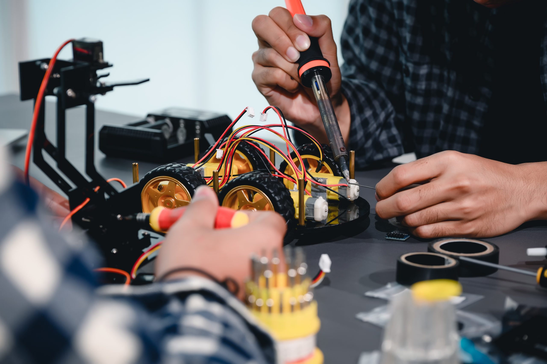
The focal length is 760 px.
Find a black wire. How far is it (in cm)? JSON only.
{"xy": [306, 172], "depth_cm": 73.5}
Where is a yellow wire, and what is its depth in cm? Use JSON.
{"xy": [282, 156], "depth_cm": 70.7}
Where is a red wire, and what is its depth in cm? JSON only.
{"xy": [37, 109], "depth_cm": 66.2}
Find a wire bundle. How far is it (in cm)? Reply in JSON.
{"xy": [247, 136], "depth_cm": 73.1}
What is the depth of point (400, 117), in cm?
105.1
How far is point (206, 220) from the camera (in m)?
0.55
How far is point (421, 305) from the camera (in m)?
0.47
